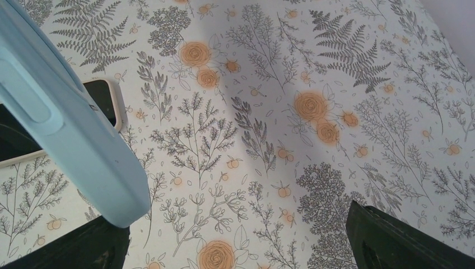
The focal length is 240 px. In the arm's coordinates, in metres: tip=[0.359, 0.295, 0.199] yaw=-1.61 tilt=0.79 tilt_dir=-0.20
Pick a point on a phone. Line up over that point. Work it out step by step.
Phone: at (20, 148)
Spot straight below the gripper: (220, 220)
Offset right in the image ≈ -0.226 m
Offset up in the image ≈ 0.075 m
Image right, in the arm's axes = (cos(yaw), sin(yaw)) = (cos(-1.61), sin(-1.61)) = (-0.039, -0.999)
Image up, in the arm's axes = (-sin(yaw), cos(yaw)) = (0.999, -0.039)
Move = offset right · image right + offset up · image up = -0.226 · (-0.039, -0.999) + 0.075 · (0.999, -0.039) = (0.084, 0.223) m
New position = tip + move = (0.359, 0.295) + (0.084, 0.223) = (0.443, 0.518) m
Distance to move = √(0.084² + 0.223²) = 0.238 m
Lined up before the move (within 0.02 m)? 0.238 ≥ 0.02, so no
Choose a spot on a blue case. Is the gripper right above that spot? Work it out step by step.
Blue case: at (45, 97)
Spot straight below the gripper: (220, 220)
Offset right in the image ≈ -0.061 m
Offset up in the image ≈ 0.034 m
Image right, in the arm's axes = (cos(yaw), sin(yaw)) = (cos(-1.61), sin(-1.61)) = (-0.039, -0.999)
Image up, in the arm's axes = (-sin(yaw), cos(yaw)) = (0.999, -0.039)
Move = offset right · image right + offset up · image up = -0.061 · (-0.039, -0.999) + 0.034 · (0.999, -0.039) = (0.036, 0.060) m
New position = tip + move = (0.359, 0.295) + (0.036, 0.060) = (0.395, 0.355) m
Distance to move = √(0.036² + 0.060²) = 0.070 m
Lined up (within 0.02 m)? 0.070 ≥ 0.02, so no
